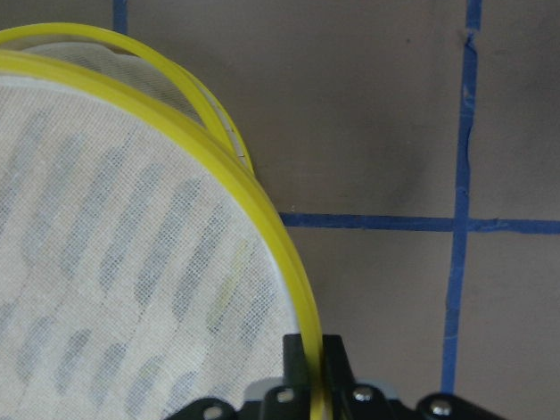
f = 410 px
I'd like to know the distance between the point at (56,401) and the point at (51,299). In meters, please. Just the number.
0.046
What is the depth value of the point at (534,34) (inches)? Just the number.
10.9
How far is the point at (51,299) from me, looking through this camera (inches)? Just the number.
6.7
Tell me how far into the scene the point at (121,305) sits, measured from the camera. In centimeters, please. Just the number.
17.1
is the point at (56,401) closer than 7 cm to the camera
no
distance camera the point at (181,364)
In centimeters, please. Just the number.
17.3
